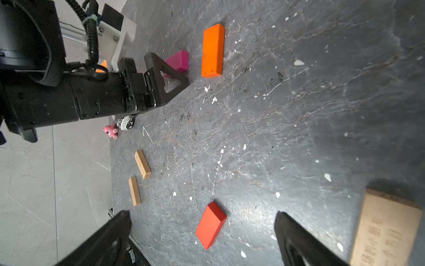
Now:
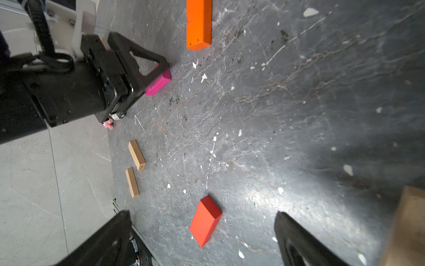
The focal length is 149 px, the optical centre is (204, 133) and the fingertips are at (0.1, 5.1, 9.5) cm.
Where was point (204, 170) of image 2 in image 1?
[211, 178]
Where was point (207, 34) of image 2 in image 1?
[219, 67]
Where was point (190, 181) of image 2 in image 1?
[196, 188]
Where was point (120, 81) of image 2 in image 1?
[142, 99]
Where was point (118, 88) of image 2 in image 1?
[139, 105]
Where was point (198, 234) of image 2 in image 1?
[203, 237]
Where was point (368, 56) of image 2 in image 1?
[337, 97]
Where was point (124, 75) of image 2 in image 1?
[146, 95]
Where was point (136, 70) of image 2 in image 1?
[161, 87]
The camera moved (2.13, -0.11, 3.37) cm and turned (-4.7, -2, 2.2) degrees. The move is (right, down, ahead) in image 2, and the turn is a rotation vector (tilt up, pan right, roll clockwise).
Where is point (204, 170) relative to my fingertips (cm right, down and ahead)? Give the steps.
Same point in image 1: (211, 178)
Lens distortion: small
With the camera's turn undone = (211, 178) rotated by (4.7, 2, -2.2) degrees = (217, 165)
Disparity in x = 217 − 204 = 13 px
Pixels from centre = 217 − 204 = 13 px
Depth = (focal length × move right − pixels from centre × move ahead) / disparity = (149 × 2.13 − 13 × 3.37) / 13 = (317.37 − 43.81) / 13 = 273.56 / 13 = 21.0 cm
Right of the camera ≈ 0.0 cm
Down from the camera ≈ 4.9 cm
Offset = (right, down, depth) − fingertips = (0.0, 4.9, 21.0) − (0.1, 5.1, 9.5) = (-0.1, -0.2, 11.5) cm
Is that point where the fingertips would close? no
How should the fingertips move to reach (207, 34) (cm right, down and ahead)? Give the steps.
Same point in image 1: (219, 67)
Lens distortion: small, but non-square pixels can throw off triangulation
Depth by eye ≈ 16.7 cm
Right of the camera ≈ 0.3 cm
Down from the camera ≈ -10.3 cm
Offset = (right, down, depth) − fingertips = (0.3, -10.3, 16.7) − (0.1, 5.1, 9.5) = (0.2, -15.4, 7.2) cm
Is that point where the fingertips would close? no
